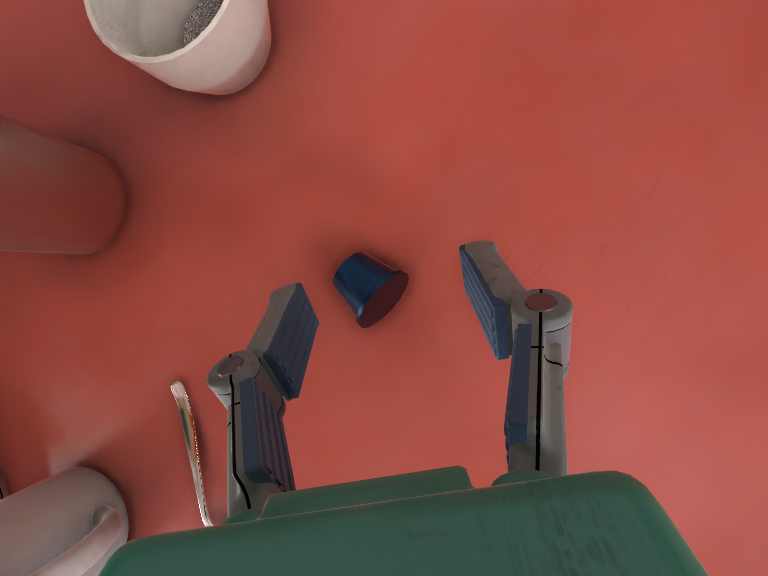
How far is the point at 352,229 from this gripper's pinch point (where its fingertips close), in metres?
0.08

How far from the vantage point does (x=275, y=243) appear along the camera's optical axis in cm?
20.3

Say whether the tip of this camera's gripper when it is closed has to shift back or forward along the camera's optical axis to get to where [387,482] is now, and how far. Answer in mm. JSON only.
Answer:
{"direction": "back", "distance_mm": 79}

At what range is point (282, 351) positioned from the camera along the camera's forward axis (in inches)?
4.07

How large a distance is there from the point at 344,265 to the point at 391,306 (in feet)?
0.12

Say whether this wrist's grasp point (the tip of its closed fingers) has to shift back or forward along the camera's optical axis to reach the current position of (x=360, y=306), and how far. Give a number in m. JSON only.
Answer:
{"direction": "forward", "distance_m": 0.030}

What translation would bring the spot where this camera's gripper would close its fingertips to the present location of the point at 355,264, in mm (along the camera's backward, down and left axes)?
(-40, -17, 15)

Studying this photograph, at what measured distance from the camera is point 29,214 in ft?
0.57

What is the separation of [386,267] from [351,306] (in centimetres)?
2.7

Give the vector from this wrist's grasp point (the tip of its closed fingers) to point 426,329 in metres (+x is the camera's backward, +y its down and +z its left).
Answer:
(-0.060, 0.020, -0.024)

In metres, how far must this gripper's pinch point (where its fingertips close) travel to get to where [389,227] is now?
0.07

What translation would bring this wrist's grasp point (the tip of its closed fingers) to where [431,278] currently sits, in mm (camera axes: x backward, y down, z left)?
(-59, -10, -27)

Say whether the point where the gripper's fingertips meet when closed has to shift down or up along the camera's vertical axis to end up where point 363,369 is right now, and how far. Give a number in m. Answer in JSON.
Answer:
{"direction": "down", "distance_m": 0.044}

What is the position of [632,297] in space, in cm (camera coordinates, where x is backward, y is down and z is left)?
(-16.7, 0.5, -12.8)

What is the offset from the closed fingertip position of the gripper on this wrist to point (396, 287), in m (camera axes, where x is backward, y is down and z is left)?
(-0.045, -0.005, -0.006)

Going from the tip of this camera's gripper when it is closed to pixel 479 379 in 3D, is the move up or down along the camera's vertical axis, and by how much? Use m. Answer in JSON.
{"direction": "down", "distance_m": 0.047}

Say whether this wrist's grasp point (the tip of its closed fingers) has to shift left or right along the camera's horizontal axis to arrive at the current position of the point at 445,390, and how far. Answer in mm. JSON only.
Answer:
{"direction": "right", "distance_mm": 35}

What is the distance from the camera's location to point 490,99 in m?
0.18

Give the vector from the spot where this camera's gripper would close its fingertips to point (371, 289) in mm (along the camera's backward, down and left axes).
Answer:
(-30, -4, 6)

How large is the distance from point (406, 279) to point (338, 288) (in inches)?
1.46
